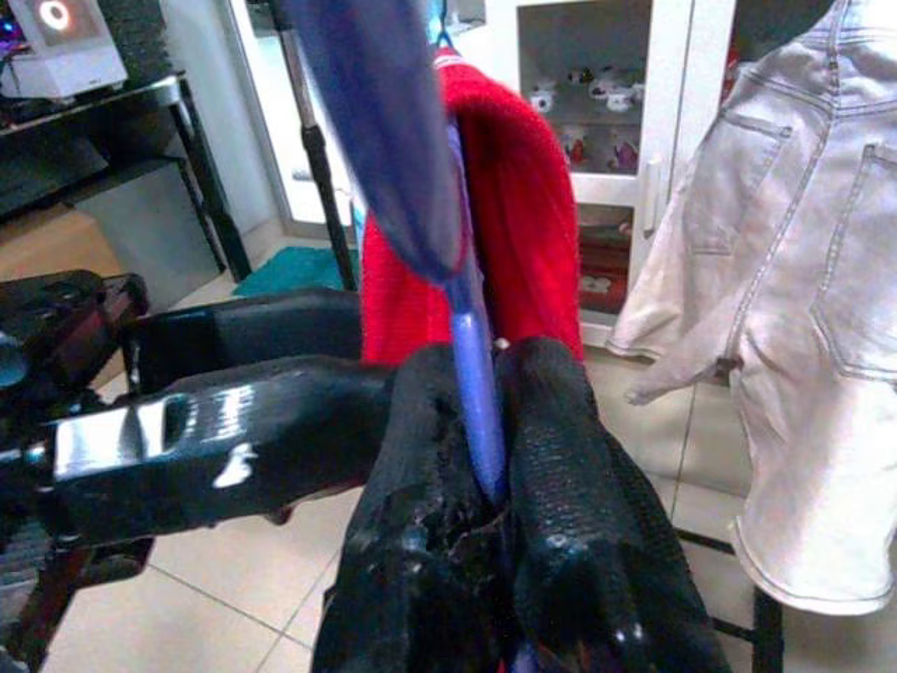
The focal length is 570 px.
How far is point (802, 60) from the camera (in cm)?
47.2
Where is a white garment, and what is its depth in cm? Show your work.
Location: (767, 279)
Edge pixels: (753, 68), (753, 579)
Apparent span = 579 - 68 = 511 px
Physical span ≈ 45.3 cm
Depth = focal length × physical span / apparent span = 570 × 45.3 / 511 = 50.5 cm
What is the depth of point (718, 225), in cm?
58.0
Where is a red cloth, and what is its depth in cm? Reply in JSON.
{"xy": [519, 178], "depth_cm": 11.6}
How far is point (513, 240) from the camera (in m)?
0.12
